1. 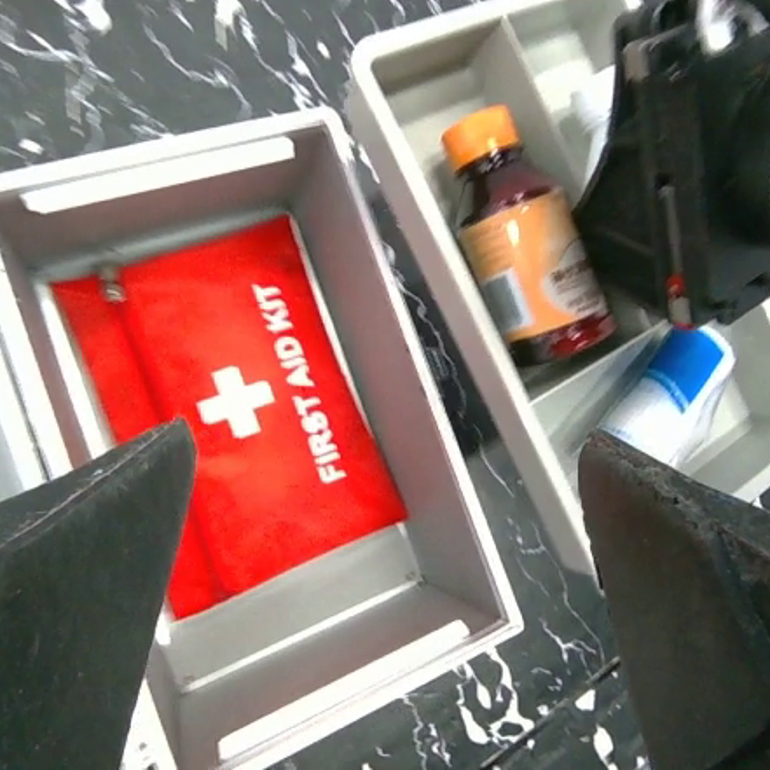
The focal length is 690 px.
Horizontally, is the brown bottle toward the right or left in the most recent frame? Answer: right
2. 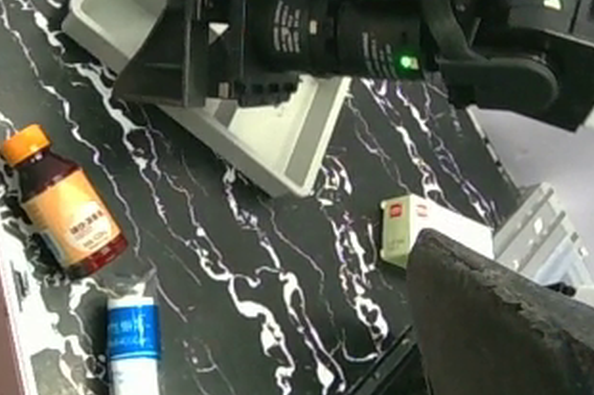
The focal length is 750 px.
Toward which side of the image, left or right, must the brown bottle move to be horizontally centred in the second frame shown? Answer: right
